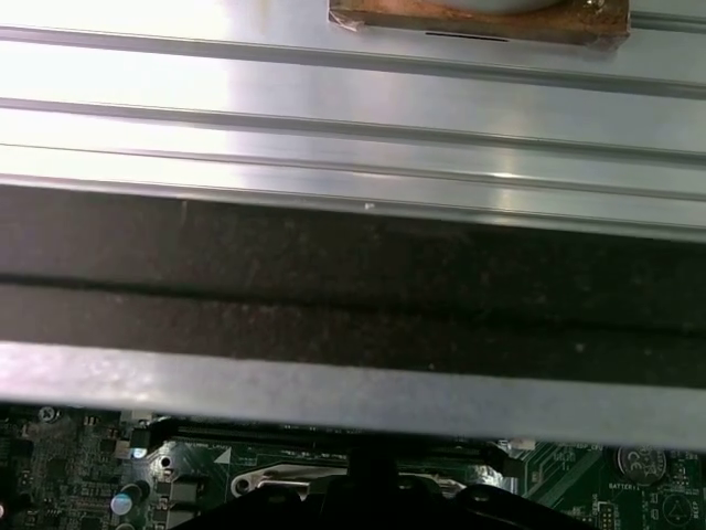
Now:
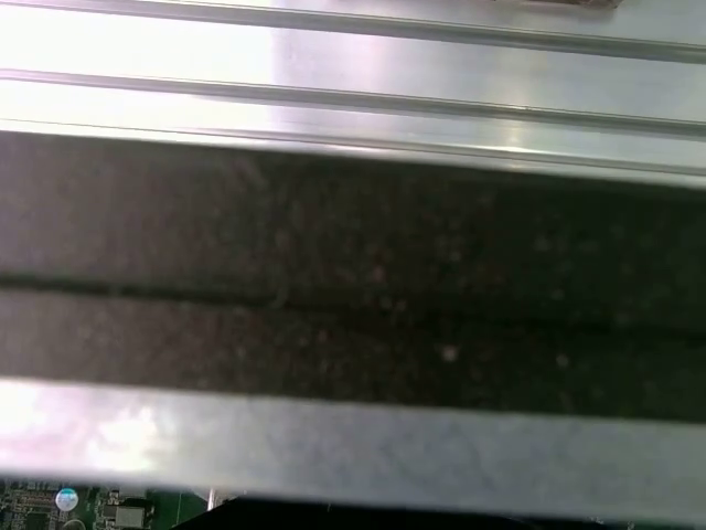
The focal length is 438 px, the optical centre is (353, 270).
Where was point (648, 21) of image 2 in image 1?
[646, 60]
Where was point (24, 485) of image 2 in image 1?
[79, 491]
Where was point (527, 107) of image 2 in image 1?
[534, 138]
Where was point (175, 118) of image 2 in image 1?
[211, 149]
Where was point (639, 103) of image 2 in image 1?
[639, 134]
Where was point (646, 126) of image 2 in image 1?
[647, 156]
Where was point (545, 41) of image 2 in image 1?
[552, 78]
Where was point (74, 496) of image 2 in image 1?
[128, 501]
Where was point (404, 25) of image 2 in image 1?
[422, 64]
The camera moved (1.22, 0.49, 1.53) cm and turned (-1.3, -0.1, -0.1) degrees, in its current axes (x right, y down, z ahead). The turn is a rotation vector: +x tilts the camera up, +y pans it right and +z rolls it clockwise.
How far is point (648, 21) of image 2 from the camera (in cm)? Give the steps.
Match in image 1: (646, 60)
Lens distortion: small
Without the rotation = (646, 60) rotated by (1.3, 0.1, 0.1) degrees = (651, 48)
Shift in y = 48 - 21 = 27 px
Pixels from centre = 48 - 270 = -222 px
Depth = (focal length × move down - pixels from centre × move ahead) / shift = (438 × 0.49 - (-222) × 1.53) / 27 = (214.62 - (-339.66)) / 27 = 554.28 / 27 = 20.5 cm
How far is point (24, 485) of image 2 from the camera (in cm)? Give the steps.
Match in image 1: (79, 491)
Lens distortion: small
Without the rotation = (79, 491) rotated by (1.3, 0.1, 0.1) degrees = (83, 478)
Shift in x = 83 - 24 = 59 px
Pixels from centre = 83 - 353 = -270 px
Depth = (focal length × move right - pixels from centre × move ahead) / shift = (438 × 1.22 - (-270) × 1.53) / 59 = (534.36 - (-413.1)) / 59 = 947.46 / 59 = 16.1 cm
